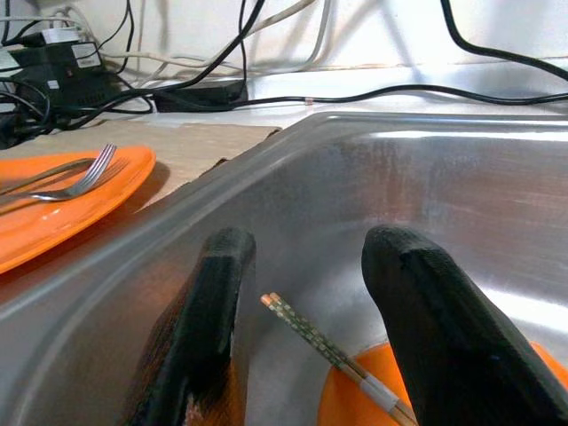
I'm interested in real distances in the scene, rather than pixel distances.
What's the as-the-crow-flies distance from the spot at (105, 189) to the spot at (24, 378)? Reply in plain English.
15.3 centimeters or so.
What's the as-the-crow-flies distance from the spot at (415, 161) to the spot at (333, 19)? Reply in plain English.
21.8 centimeters or so.
What's the as-the-crow-flies distance from the spot at (82, 339) to the spot at (137, 79)? Reply in plain English.
59.9 centimeters or so.
Depth check: is the spot at (82, 339) in front of the spot at (24, 378) from the camera's point of view? Answer yes or no.
no
Which one is closer up, the spot at (105, 189) or the spot at (415, 161)? Reply in plain English.
The spot at (105, 189) is closest.
Can you tell how far the spot at (157, 119) is from the camera? Reply in plain English.
50.0 centimeters from the camera.
Do you think the spot at (137, 79) or the spot at (333, 19) is closer to the camera? Reply in plain English.
The spot at (333, 19) is closest.
